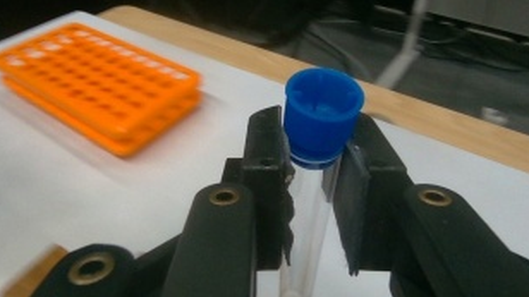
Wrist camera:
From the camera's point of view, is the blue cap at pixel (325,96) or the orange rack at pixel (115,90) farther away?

The orange rack.

